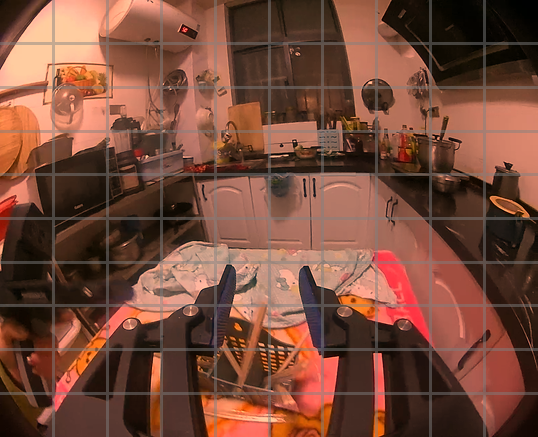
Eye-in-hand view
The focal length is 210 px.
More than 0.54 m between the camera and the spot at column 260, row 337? Nope.
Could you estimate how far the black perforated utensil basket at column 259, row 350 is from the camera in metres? 0.27
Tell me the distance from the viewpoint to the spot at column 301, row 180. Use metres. 1.34
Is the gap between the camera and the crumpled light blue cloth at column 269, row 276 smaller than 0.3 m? Nope.
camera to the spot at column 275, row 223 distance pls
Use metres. 1.51
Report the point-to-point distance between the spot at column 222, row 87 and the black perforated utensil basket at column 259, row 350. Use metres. 2.12
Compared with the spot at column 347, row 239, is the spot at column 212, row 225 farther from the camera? Yep.
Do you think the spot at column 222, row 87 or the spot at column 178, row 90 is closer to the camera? spot at column 178, row 90
